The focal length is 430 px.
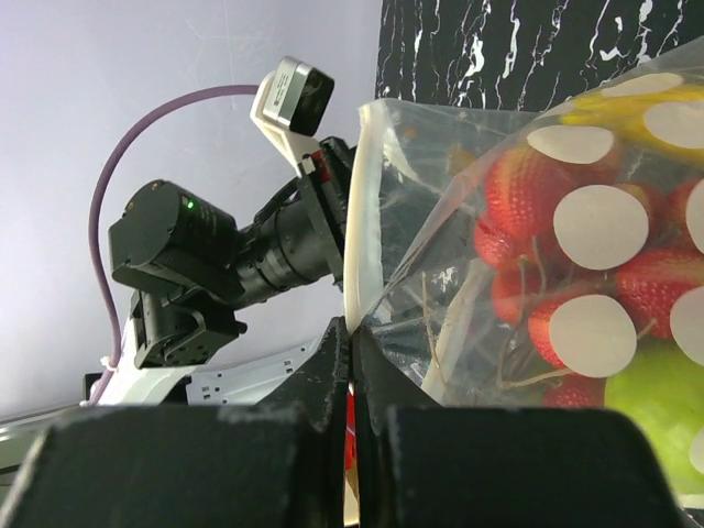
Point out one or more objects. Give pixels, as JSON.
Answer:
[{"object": "white zip strip", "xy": [363, 220]}, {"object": "green round fruit", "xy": [651, 409]}]

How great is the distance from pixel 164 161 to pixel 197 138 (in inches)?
2.46

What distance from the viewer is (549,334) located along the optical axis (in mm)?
151

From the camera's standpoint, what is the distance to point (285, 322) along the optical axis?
3.032 ft

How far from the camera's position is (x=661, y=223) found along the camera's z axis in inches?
5.99

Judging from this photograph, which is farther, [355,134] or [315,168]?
[355,134]

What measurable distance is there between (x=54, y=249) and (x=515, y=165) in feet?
2.41

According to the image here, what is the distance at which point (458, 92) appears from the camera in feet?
1.63

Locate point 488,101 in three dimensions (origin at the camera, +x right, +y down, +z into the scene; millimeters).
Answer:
(141, -177, 455)

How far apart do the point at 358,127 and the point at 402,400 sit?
2.403 ft

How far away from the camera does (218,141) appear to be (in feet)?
2.24

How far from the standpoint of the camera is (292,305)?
909 millimetres

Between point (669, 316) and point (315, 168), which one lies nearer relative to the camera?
point (669, 316)

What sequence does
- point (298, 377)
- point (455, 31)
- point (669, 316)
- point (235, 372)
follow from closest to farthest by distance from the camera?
point (298, 377) → point (669, 316) → point (455, 31) → point (235, 372)

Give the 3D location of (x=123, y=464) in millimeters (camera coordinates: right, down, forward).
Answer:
(-17, 14, 31)

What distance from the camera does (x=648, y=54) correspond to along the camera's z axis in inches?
11.90

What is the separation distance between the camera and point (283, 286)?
1.006ft

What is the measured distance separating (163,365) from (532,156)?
12.09 inches
